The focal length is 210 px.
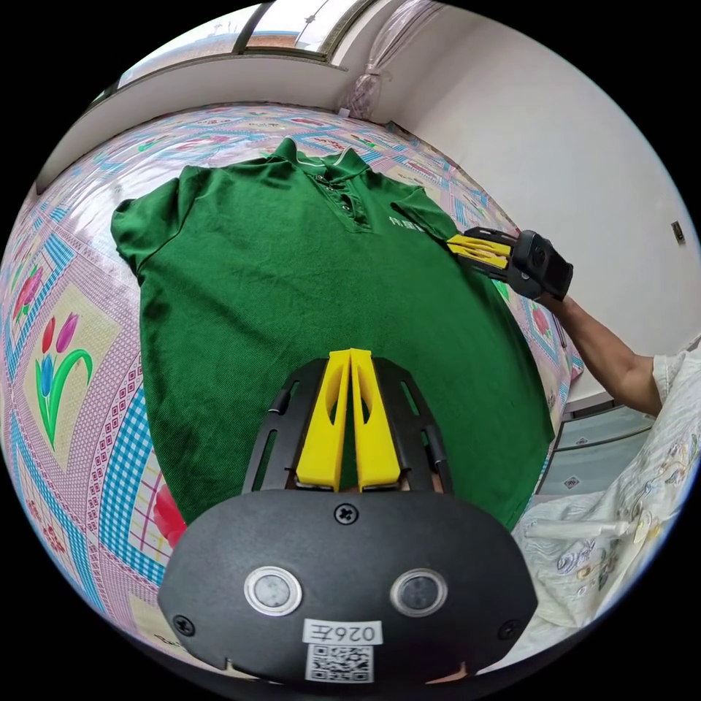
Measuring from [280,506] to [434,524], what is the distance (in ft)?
0.140

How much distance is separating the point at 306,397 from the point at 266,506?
0.165ft

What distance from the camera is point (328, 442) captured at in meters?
0.073

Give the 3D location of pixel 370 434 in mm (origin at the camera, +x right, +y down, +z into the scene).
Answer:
(7, 30, 76)

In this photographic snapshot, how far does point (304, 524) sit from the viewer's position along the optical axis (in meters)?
0.043

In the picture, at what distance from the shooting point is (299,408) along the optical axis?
0.280 feet

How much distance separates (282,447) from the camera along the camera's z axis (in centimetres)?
7.0

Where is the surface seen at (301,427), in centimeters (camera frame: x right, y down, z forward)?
(-2.1, 2.8, 7.7)

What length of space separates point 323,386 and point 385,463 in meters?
0.046

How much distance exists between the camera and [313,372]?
0.104 meters

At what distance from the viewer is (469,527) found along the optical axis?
0.040 metres

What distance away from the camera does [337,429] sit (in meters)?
0.078

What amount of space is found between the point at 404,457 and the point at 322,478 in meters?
0.030

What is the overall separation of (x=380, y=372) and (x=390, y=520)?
71 mm

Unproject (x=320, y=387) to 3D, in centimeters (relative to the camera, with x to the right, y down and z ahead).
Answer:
(-1.5, 1.4, 9.7)

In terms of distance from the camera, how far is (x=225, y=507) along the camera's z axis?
0.144 feet

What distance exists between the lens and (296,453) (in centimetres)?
6.9

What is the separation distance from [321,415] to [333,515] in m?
0.043
